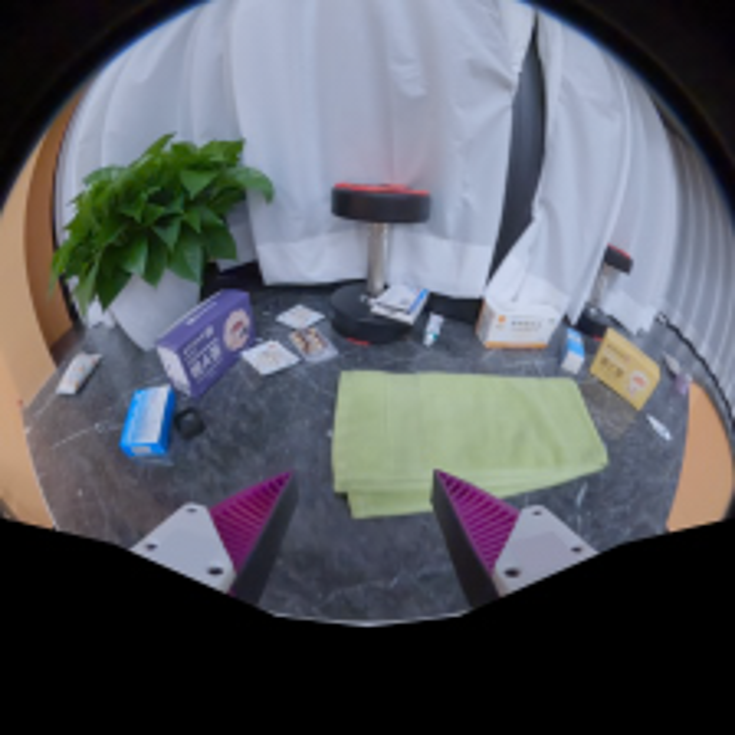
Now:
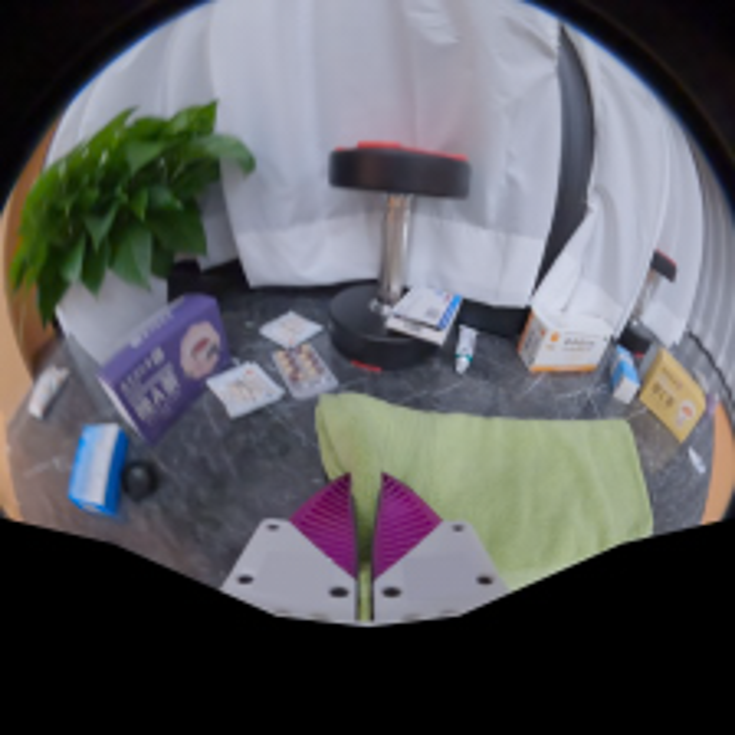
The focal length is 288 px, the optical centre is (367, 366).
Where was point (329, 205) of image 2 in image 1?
[329, 222]
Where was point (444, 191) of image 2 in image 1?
[411, 219]
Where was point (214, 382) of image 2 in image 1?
[247, 353]
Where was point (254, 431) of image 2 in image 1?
[279, 384]
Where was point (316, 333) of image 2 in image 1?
[320, 319]
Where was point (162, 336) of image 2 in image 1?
[211, 317]
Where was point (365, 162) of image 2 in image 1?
[355, 200]
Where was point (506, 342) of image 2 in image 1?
[467, 326]
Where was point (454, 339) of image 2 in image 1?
[424, 322]
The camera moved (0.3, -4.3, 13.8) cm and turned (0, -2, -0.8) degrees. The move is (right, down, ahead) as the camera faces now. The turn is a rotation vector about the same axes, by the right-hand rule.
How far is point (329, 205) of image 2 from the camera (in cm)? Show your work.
Match in image 1: (329, 222)
Lens distortion: too large to triangulate
Depth: about 37.3 cm
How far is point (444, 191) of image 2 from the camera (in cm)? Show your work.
Match in image 1: (411, 219)
Lens distortion: too large to triangulate
Depth: about 23.4 cm
